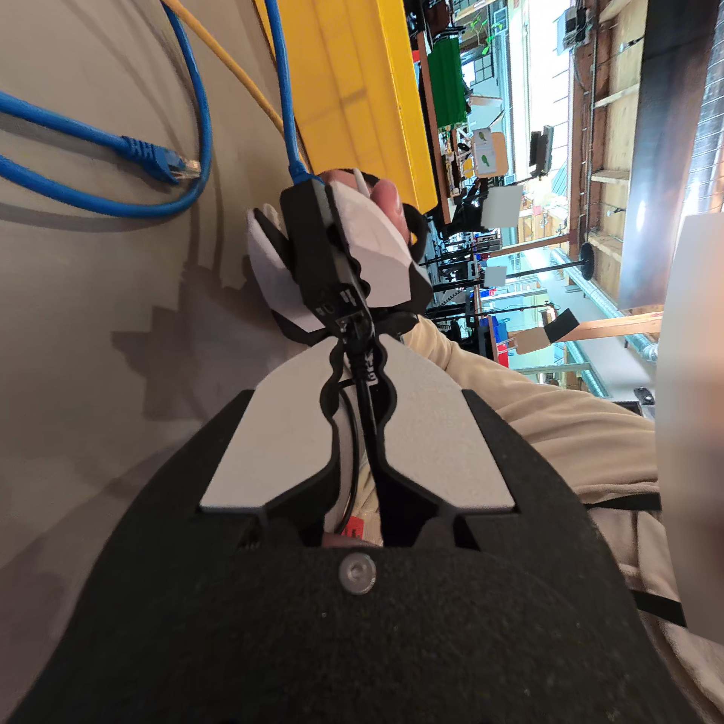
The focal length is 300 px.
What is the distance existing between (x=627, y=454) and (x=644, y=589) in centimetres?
13.7

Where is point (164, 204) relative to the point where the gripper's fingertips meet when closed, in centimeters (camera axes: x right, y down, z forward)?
(-10.2, -7.2, 1.5)

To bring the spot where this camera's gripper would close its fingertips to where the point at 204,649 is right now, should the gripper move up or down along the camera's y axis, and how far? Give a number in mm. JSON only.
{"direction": "down", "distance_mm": 49}

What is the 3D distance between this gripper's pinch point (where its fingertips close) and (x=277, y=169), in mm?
217

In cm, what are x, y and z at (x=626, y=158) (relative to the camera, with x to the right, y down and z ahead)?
(391.6, -301.8, 449.7)

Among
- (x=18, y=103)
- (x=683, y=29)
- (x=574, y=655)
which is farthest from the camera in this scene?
(x=683, y=29)

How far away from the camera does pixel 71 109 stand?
0.432 feet

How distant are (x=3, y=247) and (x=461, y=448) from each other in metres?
0.168

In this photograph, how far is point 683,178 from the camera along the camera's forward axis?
10.121ft

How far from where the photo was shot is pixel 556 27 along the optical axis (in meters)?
4.540

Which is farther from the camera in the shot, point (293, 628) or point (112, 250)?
point (112, 250)

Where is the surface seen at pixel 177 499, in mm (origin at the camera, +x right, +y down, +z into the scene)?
(-39, 29, 64)

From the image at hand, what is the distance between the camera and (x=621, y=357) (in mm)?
4342

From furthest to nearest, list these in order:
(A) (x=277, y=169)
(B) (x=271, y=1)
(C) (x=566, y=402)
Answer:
(C) (x=566, y=402) → (A) (x=277, y=169) → (B) (x=271, y=1)

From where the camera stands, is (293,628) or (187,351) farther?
(187,351)

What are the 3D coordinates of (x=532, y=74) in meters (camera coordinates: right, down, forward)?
(2.707, -4.571, 4.829)

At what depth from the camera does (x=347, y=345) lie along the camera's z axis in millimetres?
134

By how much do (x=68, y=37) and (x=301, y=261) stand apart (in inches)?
5.87

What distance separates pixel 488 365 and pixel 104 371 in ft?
1.504

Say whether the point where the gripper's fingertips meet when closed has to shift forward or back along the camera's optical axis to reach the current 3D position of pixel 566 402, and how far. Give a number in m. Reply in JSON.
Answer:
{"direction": "forward", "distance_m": 0.277}

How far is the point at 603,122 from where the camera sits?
4.839 metres

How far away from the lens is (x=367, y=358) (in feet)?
0.440

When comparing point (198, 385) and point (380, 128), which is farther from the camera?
point (380, 128)

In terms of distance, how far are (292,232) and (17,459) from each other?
12.6 cm

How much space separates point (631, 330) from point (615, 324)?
0.561 ft

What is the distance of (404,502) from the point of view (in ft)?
0.227

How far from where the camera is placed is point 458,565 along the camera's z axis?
0.050m
